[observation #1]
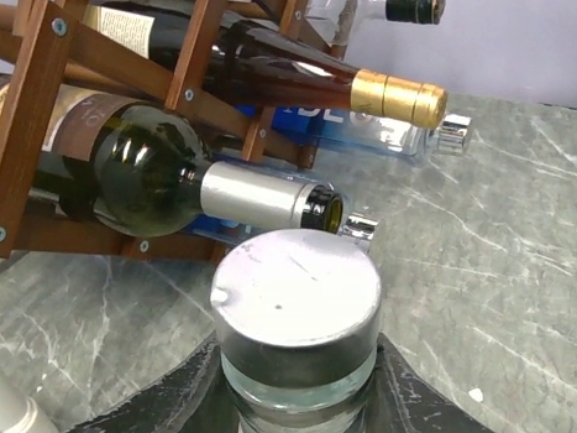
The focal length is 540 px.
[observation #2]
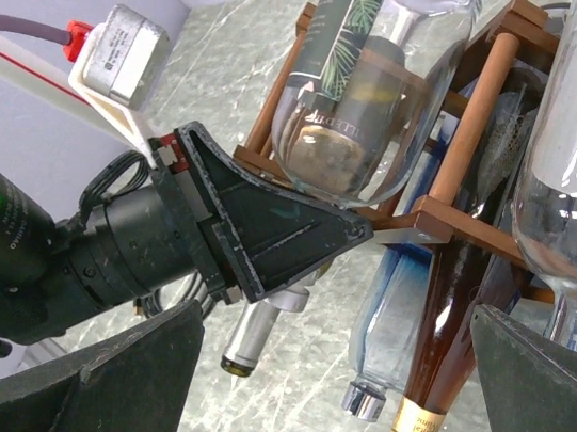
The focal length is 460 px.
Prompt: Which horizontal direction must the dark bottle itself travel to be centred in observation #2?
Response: left

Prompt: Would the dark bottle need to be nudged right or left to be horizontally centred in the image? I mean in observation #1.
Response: right

